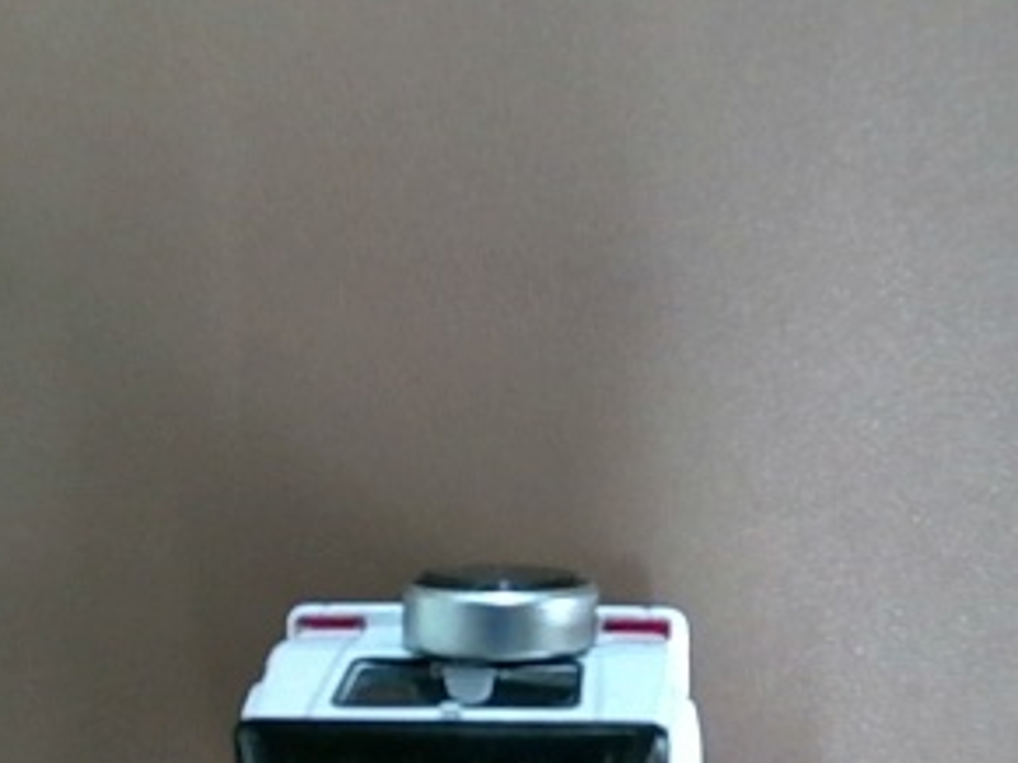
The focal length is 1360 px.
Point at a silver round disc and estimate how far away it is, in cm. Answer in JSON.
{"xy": [502, 617], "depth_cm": 13.8}
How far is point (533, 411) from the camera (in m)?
0.173
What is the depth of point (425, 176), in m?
0.171
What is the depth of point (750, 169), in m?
0.170
